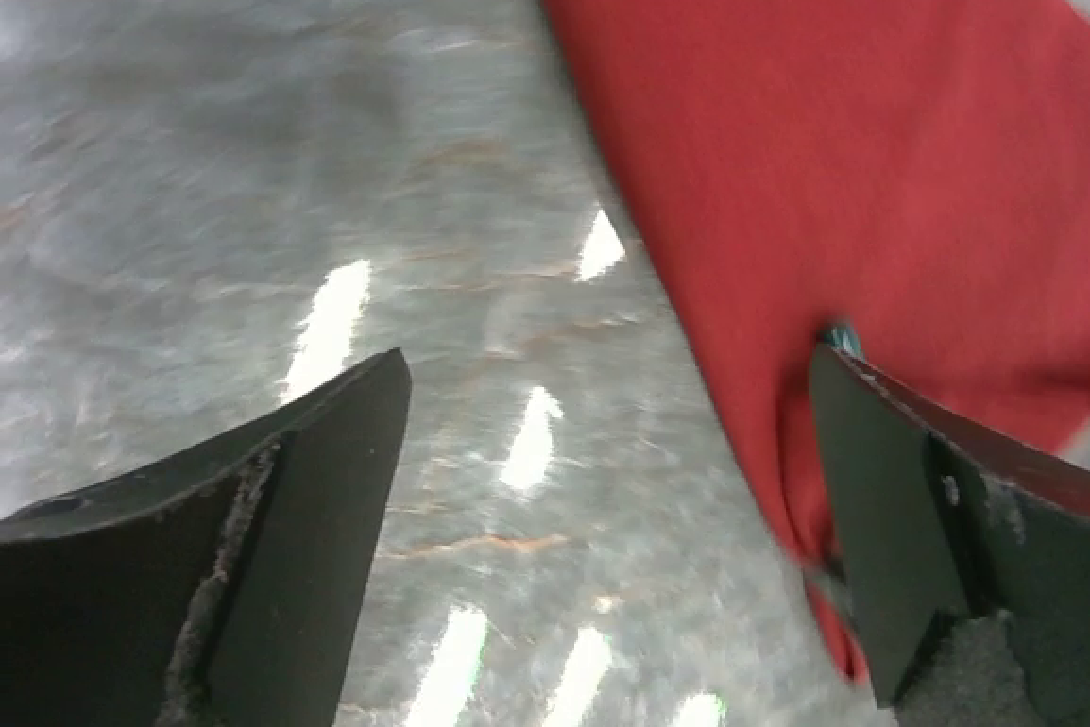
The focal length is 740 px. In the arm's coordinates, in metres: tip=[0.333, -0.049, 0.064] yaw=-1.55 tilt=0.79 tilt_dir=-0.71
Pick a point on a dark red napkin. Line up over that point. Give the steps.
Dark red napkin: at (862, 123)
Where the gripper would land: (484, 288)
Offset right in the image ≈ 0.145 m
Offset up in the image ≈ 0.033 m
Image right, in the arm's axes = (cos(yaw), sin(yaw)) = (cos(-1.55), sin(-1.55)) = (0.021, -1.000)
Image up, in the arm's axes = (-sin(yaw), cos(yaw)) = (1.000, 0.021)
Move = offset right × image right + offset up × image up = 0.145 × (0.021, -1.000) + 0.033 × (1.000, 0.021) = (0.036, -0.144) m
New position = tip + move = (0.333, -0.049) + (0.036, -0.144) = (0.369, -0.193) m
Length of the move = √(0.036² + (-0.144)²) = 0.148 m
Lined up to begin with (within 0.02 m)? 0.148 ≥ 0.02, so no
